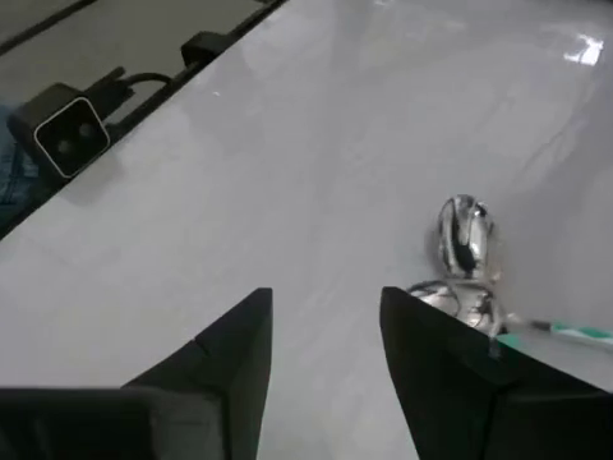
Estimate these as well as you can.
Q: Check whether the distance from the camera to the spot at (325, 252) exceeds 30 centimetres.
A: No.
Q: What's the depth of the spot at (441, 437) in this frame? Measure in centimeters.
A: 7.5
Q: The spot at (267, 171) is how far from the camera? Measure in centimeters.
A: 27.1
Q: Quick one: depth of the spot at (567, 176)? Measure in centimeters.
A: 27.2
Q: Compute the depth of the spot at (212, 196) in camera coordinates. Measure in centimeters.
A: 25.8
Q: I want to know how far the spot at (566, 124) is from the camera. Measure in centimeters.
A: 30.0
Q: What's the depth to the spot at (600, 148)? Measure in centimeters.
A: 28.6
